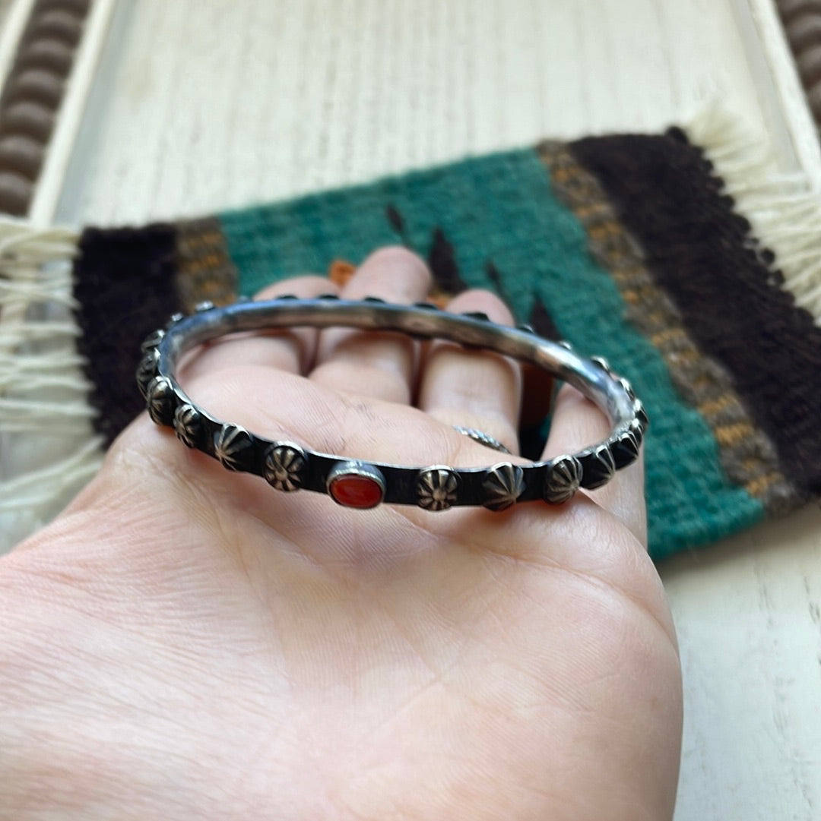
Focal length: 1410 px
Could you figure out which of the silver bangle bracelet at pixel [392, 476] and the silver ring on finger at pixel [482, 437] is farther away?
The silver ring on finger.
From end to end, how long is the silver bangle bracelet at pixel [392, 476]?
66 millimeters.
Compute the depth of the stamped silver stud at pixel [161, 401] in camera coordinates.
185 millimeters.
